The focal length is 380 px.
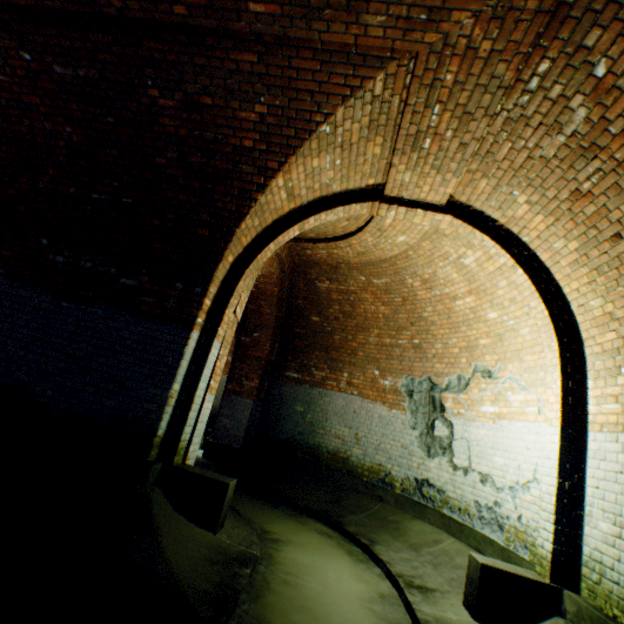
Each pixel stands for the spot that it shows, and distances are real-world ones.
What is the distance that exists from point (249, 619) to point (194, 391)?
237 cm

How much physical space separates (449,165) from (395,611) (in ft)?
15.9

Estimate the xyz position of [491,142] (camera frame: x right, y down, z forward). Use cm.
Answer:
(186, -176, 404)

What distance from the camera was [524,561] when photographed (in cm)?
457

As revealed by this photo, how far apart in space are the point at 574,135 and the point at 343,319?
5886mm

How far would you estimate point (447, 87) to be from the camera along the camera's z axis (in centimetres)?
345

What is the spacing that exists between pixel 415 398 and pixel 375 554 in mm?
3206

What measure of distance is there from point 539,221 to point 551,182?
0.55m

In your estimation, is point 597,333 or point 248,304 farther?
point 248,304

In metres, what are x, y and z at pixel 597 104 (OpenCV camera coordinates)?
(2.29, -1.67, 3.17)

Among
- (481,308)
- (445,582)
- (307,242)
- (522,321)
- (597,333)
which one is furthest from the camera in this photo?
(307,242)

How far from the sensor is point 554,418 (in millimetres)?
4445

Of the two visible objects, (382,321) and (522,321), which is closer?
(522,321)

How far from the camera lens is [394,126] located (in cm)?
415

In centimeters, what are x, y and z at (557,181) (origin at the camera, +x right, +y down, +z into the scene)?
(246, -131, 393)

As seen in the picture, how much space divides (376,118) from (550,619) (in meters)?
5.23

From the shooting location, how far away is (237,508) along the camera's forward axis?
5.90 meters

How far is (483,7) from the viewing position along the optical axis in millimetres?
2791

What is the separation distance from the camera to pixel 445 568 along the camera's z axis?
16.6 feet

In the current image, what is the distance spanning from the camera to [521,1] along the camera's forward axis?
2.71m

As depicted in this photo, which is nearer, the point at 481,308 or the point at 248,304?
the point at 481,308

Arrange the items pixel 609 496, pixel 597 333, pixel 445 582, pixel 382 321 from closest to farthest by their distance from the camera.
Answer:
pixel 609 496, pixel 597 333, pixel 445 582, pixel 382 321

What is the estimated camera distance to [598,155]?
11.3 feet
